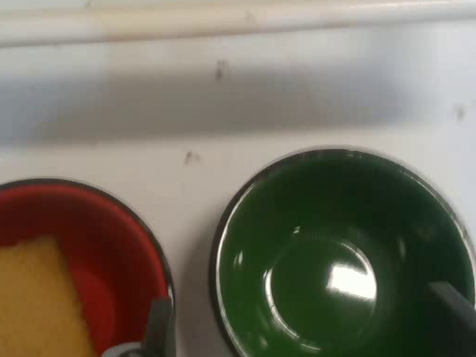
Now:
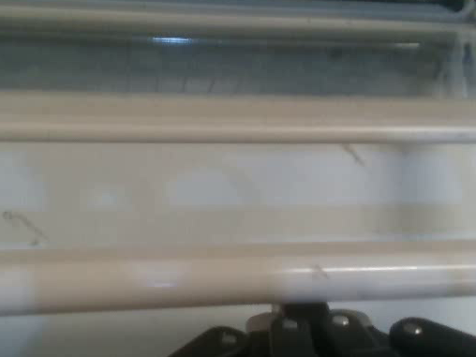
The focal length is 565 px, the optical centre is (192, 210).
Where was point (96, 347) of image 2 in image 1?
[136, 75]
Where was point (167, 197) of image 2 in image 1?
out of view
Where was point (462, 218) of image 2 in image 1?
out of view
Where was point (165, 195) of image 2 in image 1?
out of view
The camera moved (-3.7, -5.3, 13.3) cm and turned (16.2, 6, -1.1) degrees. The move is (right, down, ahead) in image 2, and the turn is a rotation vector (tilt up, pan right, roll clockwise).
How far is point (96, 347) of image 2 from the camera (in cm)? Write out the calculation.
Match in image 1: (136, 75)
Lens distortion: small
With the camera's turn undone = (136, 75) rotated by (-16.2, -6, 1.1) degrees = (78, 235)
Shift in y = 235 − 347 = -112 px
Pixels from centre = 235 − 210 = 25 px
Depth = (focal length × move down − pixels from centre × move ahead) / shift = (565 × (-5.3) − 25 × 13.3) / (-112) = (-2994.5 − 332.5) / (-112) = -3327 / (-112) = 29.7 cm
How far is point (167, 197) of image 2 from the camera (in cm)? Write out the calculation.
Match in image 1: out of view, so can't triangulate
Depth ≈ 35.7 cm
